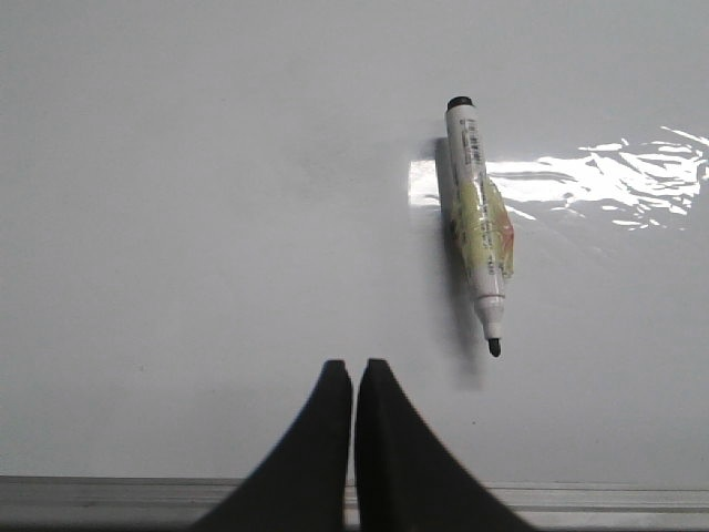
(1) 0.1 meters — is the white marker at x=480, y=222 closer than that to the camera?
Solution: No.
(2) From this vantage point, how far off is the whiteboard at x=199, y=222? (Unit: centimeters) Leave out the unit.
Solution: 27.9
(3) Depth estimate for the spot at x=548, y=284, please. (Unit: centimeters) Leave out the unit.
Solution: 26.8
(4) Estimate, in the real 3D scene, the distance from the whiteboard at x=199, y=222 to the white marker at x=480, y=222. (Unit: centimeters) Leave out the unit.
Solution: 14.0
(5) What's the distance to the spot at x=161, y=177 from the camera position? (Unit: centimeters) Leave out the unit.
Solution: 28.8
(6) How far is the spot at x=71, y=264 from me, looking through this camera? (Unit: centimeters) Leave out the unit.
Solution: 27.0
